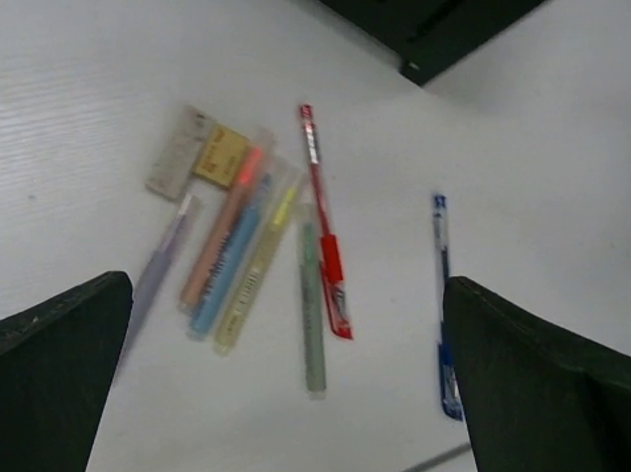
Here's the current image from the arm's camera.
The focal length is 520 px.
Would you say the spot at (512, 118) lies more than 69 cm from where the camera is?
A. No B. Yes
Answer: A.
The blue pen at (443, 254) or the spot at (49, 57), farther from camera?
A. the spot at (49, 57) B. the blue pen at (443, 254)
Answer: B.
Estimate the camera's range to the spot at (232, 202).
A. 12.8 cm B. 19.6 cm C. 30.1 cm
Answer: C.
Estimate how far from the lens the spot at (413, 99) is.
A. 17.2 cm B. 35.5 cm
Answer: B.
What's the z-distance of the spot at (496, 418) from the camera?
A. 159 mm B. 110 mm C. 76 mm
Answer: B.
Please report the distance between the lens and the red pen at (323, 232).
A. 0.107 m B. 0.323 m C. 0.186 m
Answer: B.
